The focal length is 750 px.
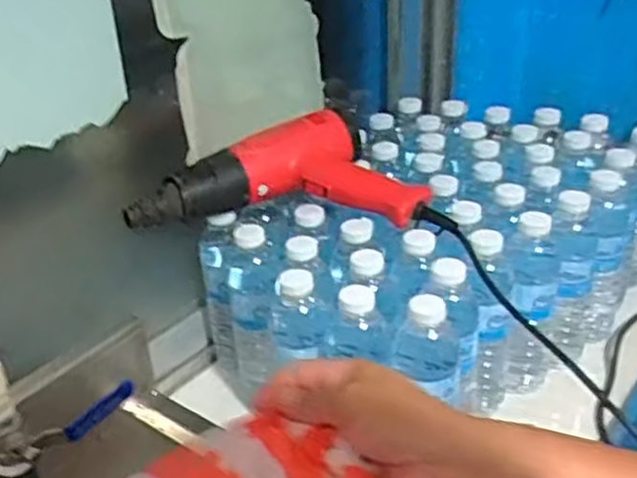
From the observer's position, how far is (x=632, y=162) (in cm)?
85.7

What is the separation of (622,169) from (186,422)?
542 mm

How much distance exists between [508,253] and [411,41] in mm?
536

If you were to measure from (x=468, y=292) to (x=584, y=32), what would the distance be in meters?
0.66

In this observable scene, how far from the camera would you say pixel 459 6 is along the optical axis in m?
1.16

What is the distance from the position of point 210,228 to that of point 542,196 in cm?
36.8

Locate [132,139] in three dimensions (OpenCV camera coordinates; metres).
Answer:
(-0.244, -0.130, 0.976)

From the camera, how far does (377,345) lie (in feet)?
2.40

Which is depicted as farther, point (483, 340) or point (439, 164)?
point (439, 164)

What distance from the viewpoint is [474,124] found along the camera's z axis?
97.5 cm

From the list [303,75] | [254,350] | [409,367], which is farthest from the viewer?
[303,75]

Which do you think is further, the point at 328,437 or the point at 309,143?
the point at 309,143

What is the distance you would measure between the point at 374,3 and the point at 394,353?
26.74 inches

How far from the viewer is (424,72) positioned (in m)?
1.26

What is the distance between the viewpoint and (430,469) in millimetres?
394

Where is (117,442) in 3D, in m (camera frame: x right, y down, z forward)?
(-0.203, 0.205, 0.737)

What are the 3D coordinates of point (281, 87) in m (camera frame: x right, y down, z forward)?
(-0.044, -0.179, 0.899)

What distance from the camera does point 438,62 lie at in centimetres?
124.9

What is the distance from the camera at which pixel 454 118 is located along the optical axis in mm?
1009

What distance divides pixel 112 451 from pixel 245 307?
0.20 m

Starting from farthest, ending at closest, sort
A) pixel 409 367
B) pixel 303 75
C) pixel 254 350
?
pixel 303 75 → pixel 254 350 → pixel 409 367

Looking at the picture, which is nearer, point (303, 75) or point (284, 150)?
point (284, 150)

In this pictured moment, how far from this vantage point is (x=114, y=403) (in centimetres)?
57.3
